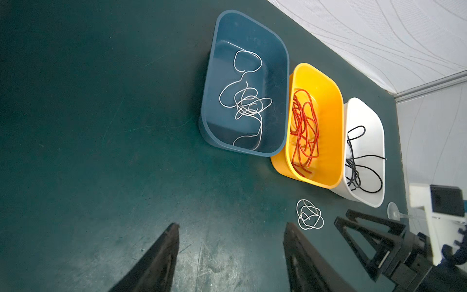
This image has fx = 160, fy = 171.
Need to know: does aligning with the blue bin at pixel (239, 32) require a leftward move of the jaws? no
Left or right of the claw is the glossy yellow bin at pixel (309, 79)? right
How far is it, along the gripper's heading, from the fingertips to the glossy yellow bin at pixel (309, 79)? 35.3 cm
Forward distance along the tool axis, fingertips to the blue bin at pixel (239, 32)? 32.6 cm
